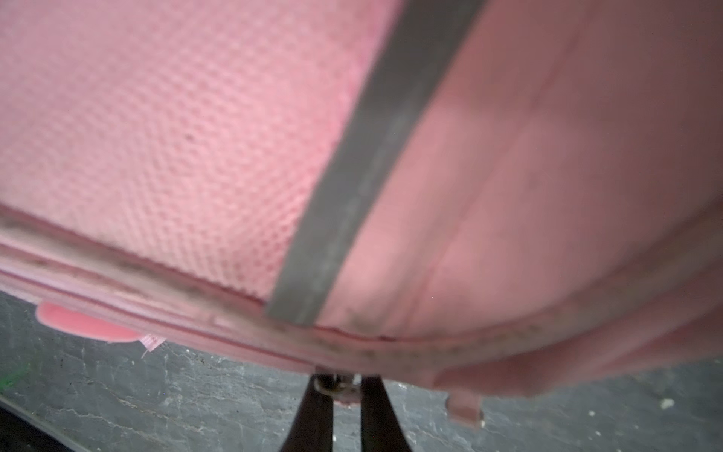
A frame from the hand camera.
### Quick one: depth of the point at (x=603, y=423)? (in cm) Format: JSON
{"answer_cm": 13.4}

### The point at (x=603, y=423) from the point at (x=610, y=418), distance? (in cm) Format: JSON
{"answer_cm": 0.5}

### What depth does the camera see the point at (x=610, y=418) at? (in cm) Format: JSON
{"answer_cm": 13.3}

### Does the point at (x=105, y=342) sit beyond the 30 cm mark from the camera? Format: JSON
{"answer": false}

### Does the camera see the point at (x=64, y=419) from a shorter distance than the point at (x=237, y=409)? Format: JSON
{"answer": false}

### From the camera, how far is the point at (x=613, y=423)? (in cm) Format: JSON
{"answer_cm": 13.3}

